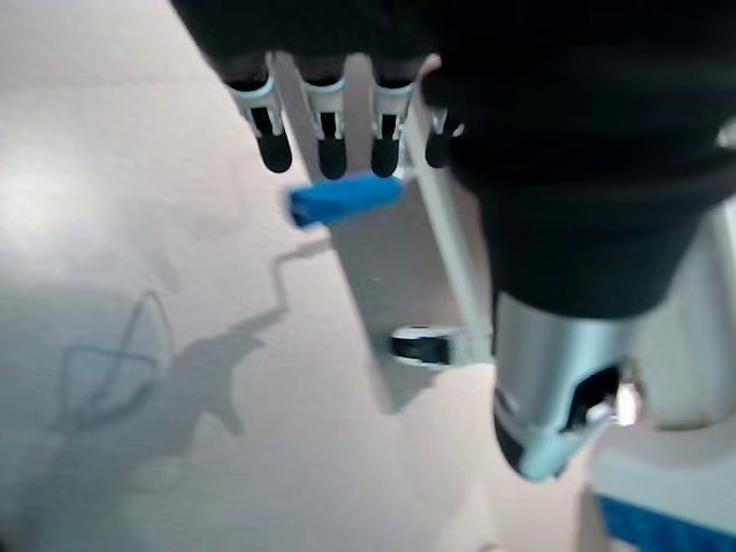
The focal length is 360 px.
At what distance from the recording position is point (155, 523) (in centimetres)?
42.4

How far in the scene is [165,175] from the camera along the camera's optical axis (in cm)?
48.7

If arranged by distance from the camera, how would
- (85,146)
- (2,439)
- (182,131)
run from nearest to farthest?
(2,439) → (85,146) → (182,131)

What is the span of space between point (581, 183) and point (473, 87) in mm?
28

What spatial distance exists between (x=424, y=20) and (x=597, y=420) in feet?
0.516

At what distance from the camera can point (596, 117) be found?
0.071 metres

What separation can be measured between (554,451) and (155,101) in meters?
0.606

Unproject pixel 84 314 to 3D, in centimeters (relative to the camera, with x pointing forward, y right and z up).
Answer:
(41.7, -33.5, -2.4)

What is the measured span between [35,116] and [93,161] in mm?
74

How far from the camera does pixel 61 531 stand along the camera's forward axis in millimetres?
375

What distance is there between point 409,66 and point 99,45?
0.577 meters

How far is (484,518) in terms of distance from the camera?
721 mm

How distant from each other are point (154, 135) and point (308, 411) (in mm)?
445

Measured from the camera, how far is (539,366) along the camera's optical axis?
0.139 meters

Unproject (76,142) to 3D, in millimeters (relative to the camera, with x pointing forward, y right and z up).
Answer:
(439, -363, 186)

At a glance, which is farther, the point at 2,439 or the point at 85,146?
the point at 85,146

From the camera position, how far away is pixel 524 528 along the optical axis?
780mm

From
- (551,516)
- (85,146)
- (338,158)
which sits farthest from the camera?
(551,516)

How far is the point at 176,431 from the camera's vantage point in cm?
45.0

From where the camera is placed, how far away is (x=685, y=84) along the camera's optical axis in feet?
0.198

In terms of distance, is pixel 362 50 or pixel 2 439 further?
pixel 2 439

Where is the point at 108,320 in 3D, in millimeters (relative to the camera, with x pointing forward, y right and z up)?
(428, -315, -31)

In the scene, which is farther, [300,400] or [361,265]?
[361,265]
